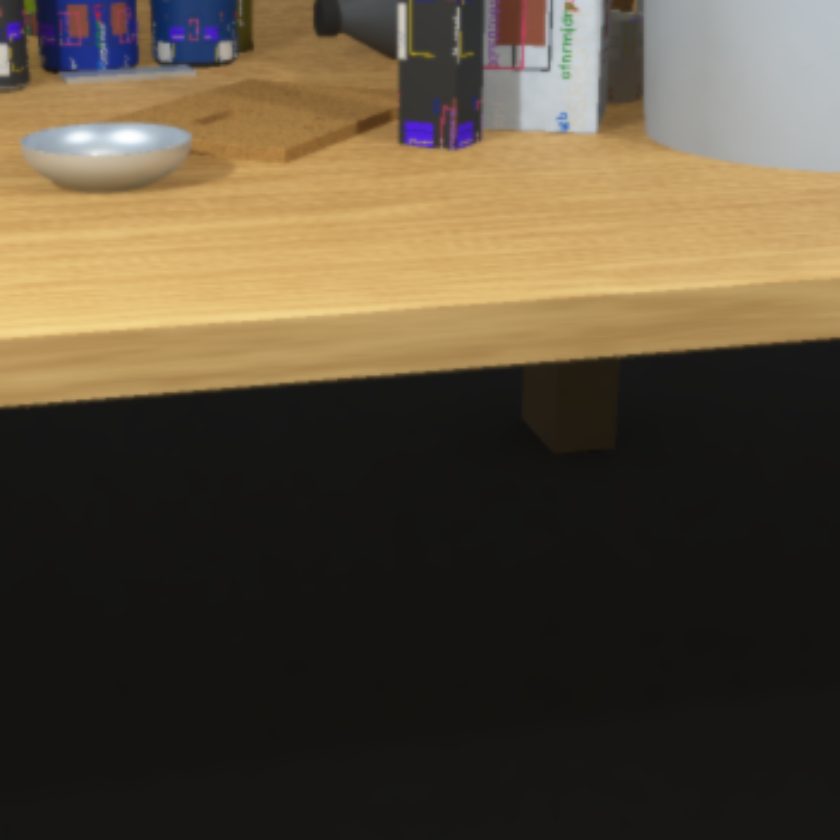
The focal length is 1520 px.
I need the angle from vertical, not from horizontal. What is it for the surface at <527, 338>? roughly 0 degrees
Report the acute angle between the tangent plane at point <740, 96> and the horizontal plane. roughly 86 degrees
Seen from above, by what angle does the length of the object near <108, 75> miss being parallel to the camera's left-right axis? roughly 24 degrees
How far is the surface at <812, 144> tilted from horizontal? roughly 85 degrees
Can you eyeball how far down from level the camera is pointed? roughly 22 degrees
